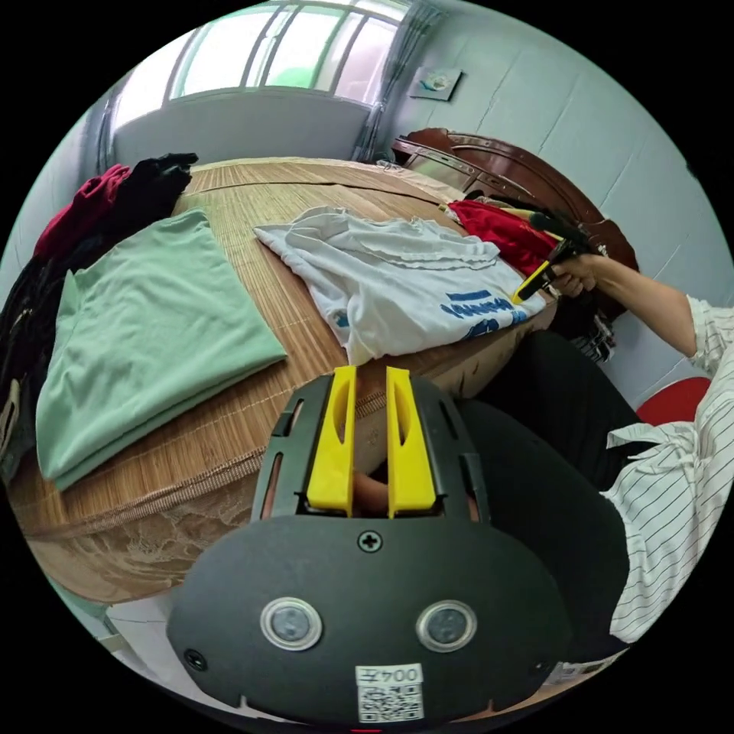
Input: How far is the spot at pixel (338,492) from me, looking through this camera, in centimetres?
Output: approximately 6.3cm
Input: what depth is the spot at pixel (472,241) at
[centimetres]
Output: approximately 60.5cm
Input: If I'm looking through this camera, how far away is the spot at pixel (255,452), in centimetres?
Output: approximately 15.6cm
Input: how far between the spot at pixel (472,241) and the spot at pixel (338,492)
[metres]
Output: approximately 0.817m
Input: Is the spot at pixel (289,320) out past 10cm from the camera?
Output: yes
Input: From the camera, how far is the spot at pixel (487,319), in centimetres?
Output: approximately 31.0cm
